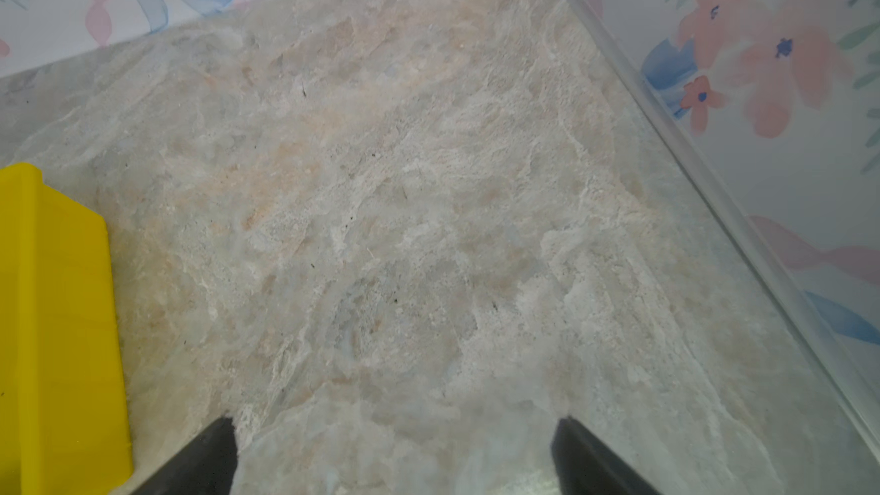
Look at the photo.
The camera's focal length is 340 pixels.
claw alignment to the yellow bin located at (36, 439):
204 millimetres to the left / 91 millimetres down.
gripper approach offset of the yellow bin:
63 millimetres.
